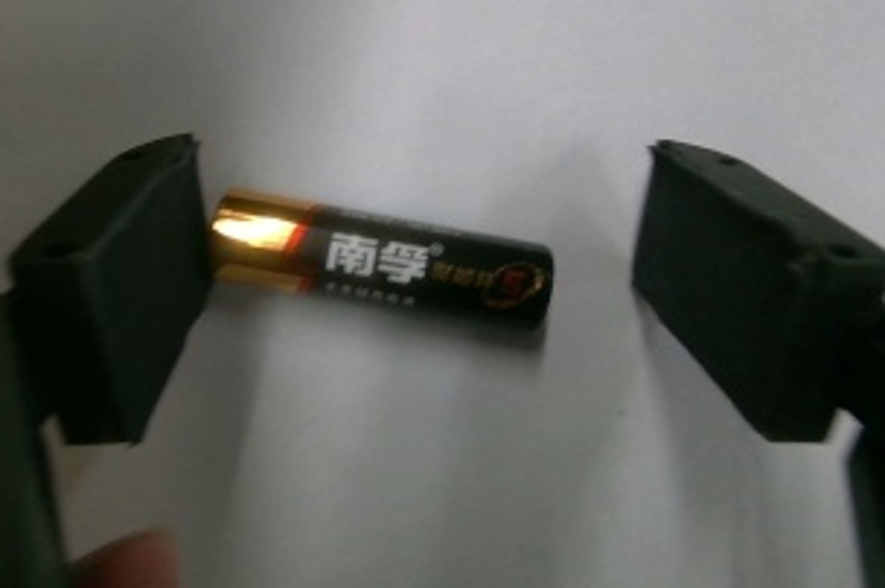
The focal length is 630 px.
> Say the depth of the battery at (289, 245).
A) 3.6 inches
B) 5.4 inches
A
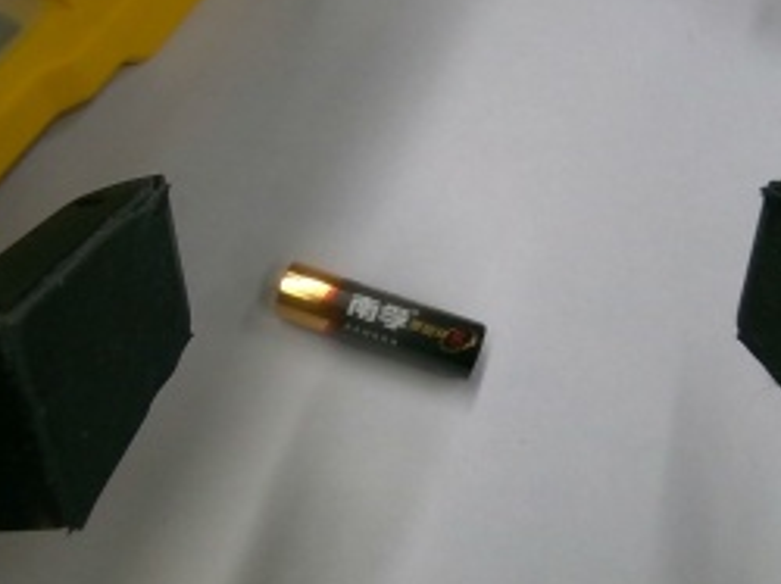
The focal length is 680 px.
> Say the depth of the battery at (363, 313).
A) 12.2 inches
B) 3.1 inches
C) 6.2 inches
C
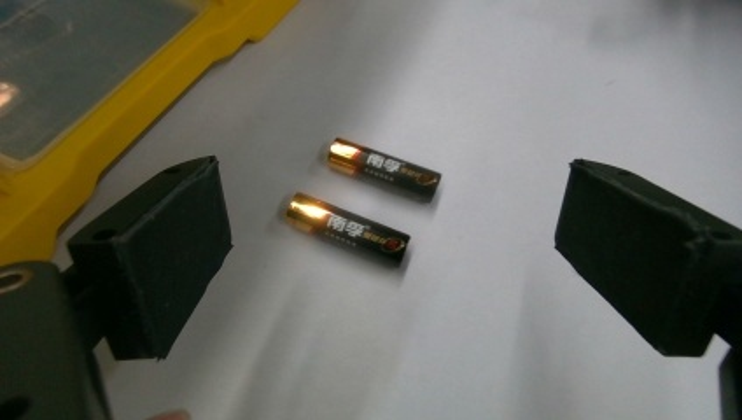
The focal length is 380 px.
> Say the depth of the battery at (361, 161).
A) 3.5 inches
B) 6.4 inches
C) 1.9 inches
B
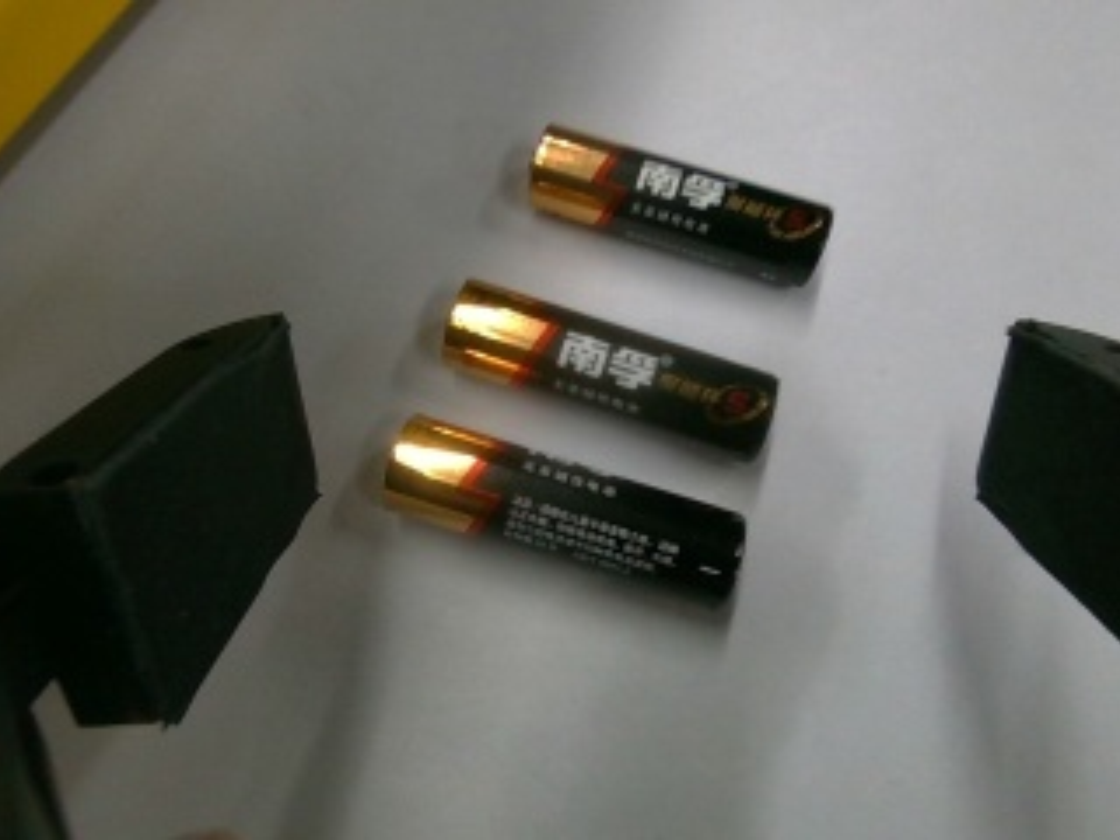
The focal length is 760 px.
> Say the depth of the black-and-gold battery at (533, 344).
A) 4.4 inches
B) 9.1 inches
A
